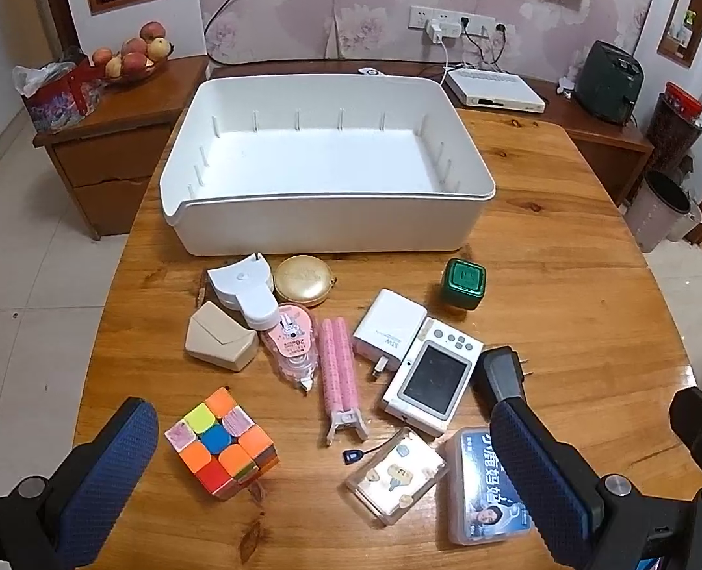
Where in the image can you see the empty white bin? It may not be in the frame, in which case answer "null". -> (326,217)
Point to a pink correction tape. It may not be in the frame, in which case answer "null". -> (292,350)
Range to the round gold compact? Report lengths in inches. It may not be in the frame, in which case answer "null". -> 13.9
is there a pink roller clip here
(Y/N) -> Y
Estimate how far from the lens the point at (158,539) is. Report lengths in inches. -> 8.9
